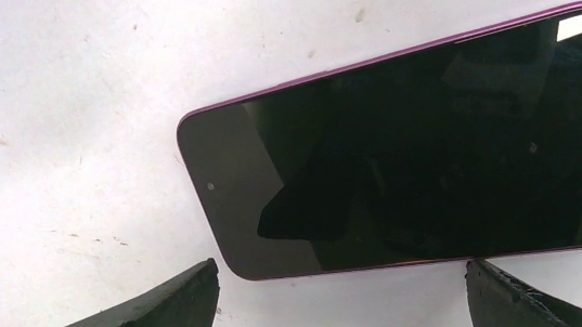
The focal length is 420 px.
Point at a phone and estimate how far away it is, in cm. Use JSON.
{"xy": [483, 142], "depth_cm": 13.5}
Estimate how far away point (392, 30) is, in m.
0.132
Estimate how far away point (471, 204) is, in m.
0.142
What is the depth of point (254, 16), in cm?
14.4
